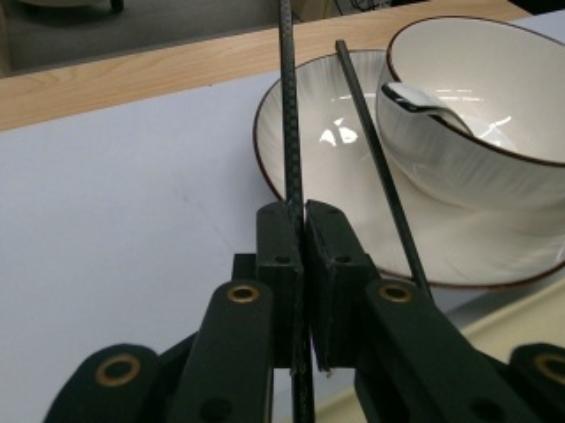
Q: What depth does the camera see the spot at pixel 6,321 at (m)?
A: 0.162 m from the camera.
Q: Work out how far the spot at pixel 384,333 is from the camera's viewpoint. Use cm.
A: Around 6.4 cm.
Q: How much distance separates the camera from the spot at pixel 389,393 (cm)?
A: It's 6.8 cm away.
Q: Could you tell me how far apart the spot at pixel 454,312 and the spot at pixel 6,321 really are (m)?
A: Roughly 0.206 m in a straight line.
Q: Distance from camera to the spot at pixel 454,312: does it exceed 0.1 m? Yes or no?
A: Yes
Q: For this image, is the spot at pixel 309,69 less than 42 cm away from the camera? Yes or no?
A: Yes
